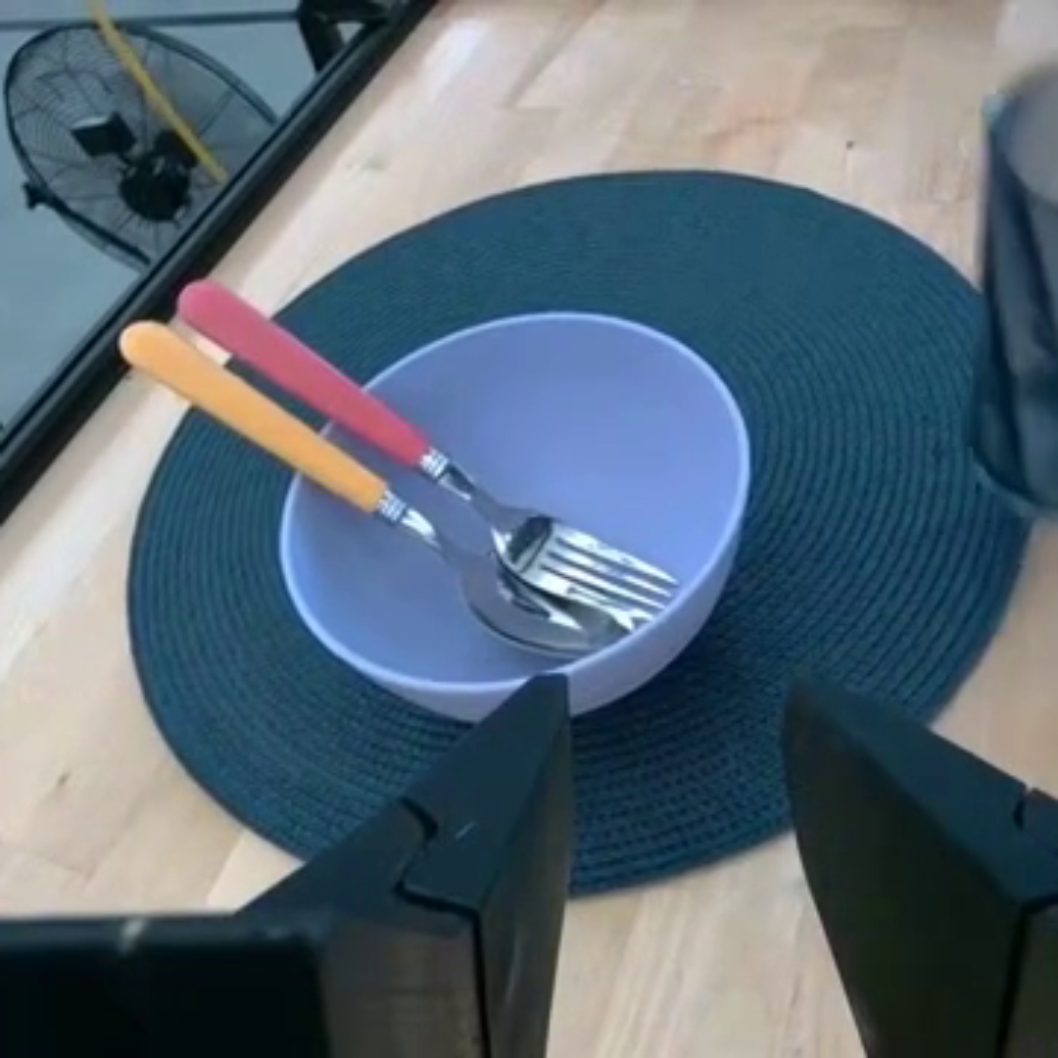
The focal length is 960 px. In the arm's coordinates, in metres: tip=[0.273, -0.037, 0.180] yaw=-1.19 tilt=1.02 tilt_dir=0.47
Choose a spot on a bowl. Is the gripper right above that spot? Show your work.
Bowl: pixel (648, 471)
Spot straight below the gripper: (718, 1031)
Error right in the image ~ -0.009 m
Error up in the image ~ 0.169 m
Image right, in the arm's axes = (cos(yaw), sin(yaw)) = (cos(-1.19), sin(-1.19)) = (0.372, -0.928)
Image up, in the arm's axes = (-sin(yaw), cos(yaw)) = (0.928, 0.372)
Move = error right * image right + error up * image up = -0.009 * (0.372, -0.928) + 0.169 * (0.928, 0.372) = (0.153, 0.071) m
Target = tip + move = (0.273, -0.037) + (0.153, 0.071) = (0.426, 0.034) m
Length of the move = sqrt(0.153**2 + 0.071**2) = 0.169 m
Lined up (within 0.02 m)? 0.169 >= 0.02, so no
